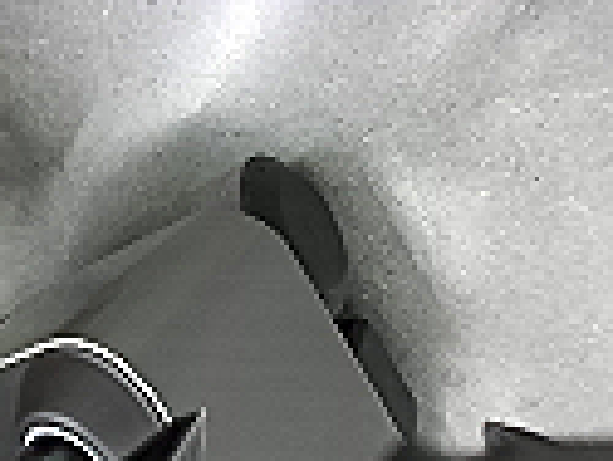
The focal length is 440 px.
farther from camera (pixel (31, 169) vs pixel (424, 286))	pixel (31, 169)
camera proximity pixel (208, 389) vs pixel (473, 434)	pixel (208, 389)
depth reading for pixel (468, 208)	37.0 centimetres
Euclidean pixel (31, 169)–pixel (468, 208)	48.7 centimetres
